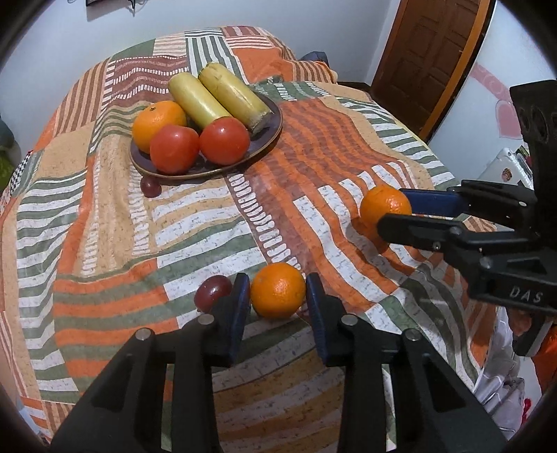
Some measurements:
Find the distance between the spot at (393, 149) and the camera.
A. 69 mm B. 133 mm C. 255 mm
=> C. 255 mm
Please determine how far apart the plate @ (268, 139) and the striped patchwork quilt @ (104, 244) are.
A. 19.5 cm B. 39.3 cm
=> A. 19.5 cm
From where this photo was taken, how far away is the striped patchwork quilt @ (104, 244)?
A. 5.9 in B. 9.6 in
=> A. 5.9 in
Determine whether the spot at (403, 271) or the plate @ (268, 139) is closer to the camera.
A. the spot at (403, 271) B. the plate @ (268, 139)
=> A. the spot at (403, 271)
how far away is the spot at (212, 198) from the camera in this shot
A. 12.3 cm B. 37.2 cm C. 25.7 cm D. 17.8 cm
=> D. 17.8 cm
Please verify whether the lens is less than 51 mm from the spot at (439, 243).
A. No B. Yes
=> A. No
